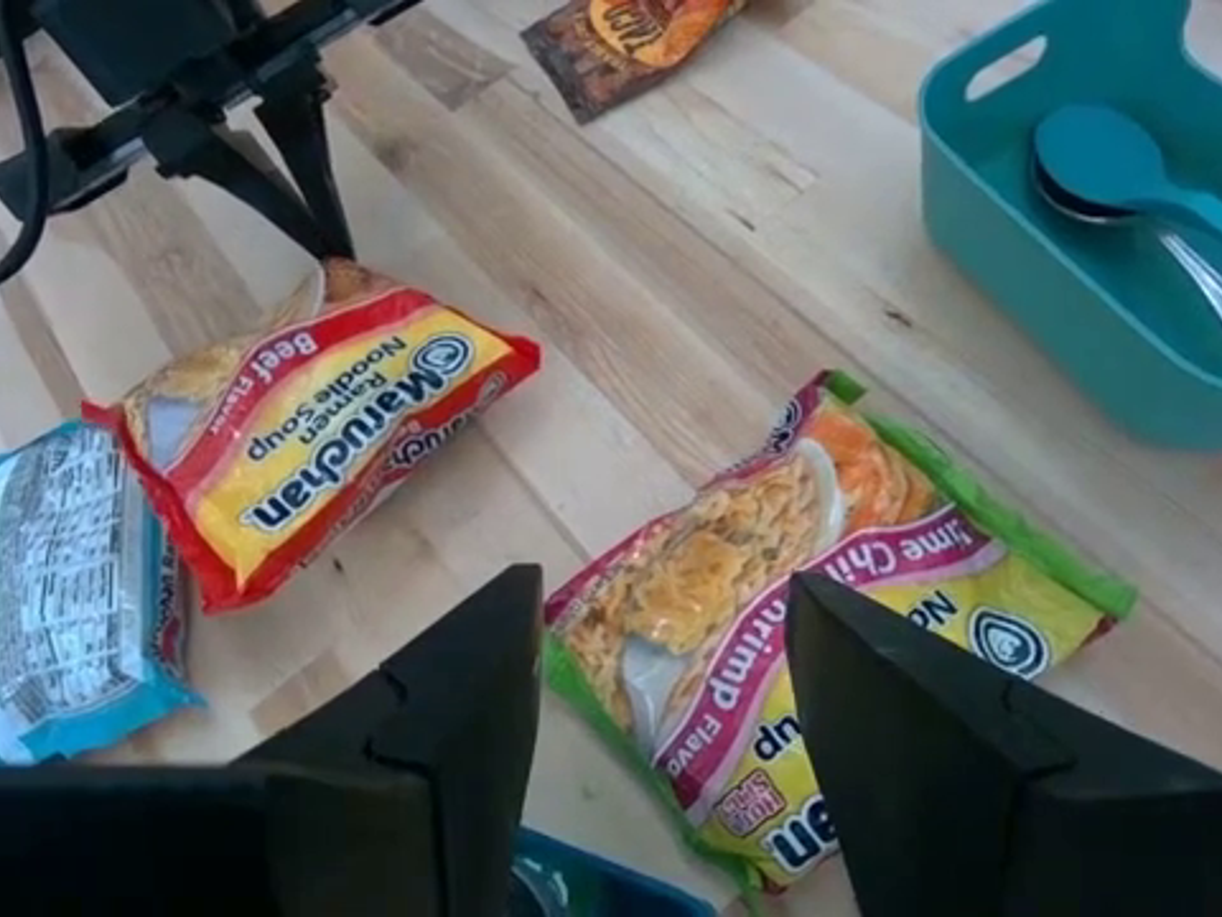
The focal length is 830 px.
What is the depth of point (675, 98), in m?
0.383
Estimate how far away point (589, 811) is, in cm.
26.4
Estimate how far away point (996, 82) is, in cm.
33.6
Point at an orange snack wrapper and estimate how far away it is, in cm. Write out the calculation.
Pixel: (281, 424)
Opposite edges: (157, 512), (467, 316)
Span in the image = √((467 − 157)² + (512 − 316)²) = 367 px
Physical span ≈ 12.9 cm
Distance = focal length × physical span ÷ span in the image = 830 × 12.9 ÷ 367 = 29.2 cm
